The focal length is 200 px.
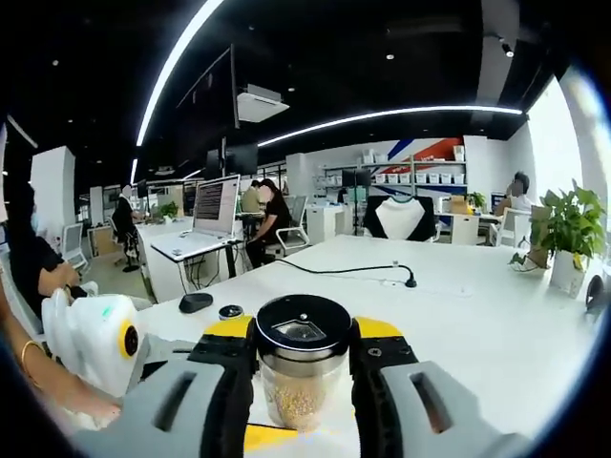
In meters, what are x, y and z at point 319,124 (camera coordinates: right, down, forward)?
(0.350, -2.203, 3.865)

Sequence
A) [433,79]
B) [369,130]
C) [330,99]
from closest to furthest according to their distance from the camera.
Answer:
[433,79] < [330,99] < [369,130]

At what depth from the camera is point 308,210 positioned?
3.648m

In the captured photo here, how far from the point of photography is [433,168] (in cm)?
393.7

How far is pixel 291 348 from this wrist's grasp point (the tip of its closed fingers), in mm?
49

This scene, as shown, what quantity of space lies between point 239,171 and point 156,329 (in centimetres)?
184.7

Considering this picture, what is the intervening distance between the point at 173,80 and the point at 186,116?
89.57 inches

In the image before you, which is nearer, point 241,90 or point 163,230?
point 163,230

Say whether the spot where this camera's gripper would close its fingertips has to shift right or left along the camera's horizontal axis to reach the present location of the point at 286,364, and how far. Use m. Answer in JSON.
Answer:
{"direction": "left", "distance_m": 0.019}

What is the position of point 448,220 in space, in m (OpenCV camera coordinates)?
(3.131, -0.158, 3.516)

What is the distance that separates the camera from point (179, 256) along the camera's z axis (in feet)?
1.770

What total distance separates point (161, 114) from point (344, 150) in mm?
4720

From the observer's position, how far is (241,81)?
2243mm

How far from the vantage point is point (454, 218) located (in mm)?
2078

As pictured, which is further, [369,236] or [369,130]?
[369,130]

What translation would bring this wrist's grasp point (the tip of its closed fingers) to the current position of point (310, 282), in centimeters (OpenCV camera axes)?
(1.3, 11.3, 47.8)

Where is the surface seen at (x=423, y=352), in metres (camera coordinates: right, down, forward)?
(0.211, 0.218, 0.255)

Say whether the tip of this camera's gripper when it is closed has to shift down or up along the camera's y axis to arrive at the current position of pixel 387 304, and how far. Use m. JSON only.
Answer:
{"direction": "down", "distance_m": 0.133}

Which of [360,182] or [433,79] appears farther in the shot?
[360,182]

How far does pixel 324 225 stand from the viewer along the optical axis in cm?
351.0

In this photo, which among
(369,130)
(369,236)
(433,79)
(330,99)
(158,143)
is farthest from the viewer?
(369,130)

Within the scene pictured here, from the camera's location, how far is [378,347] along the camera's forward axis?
70 millimetres

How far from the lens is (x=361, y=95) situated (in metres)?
2.993

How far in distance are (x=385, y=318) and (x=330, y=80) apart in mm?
3343

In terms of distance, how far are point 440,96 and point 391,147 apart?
7.439 ft

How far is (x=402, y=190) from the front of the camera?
4496 millimetres

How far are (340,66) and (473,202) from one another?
8.985 feet
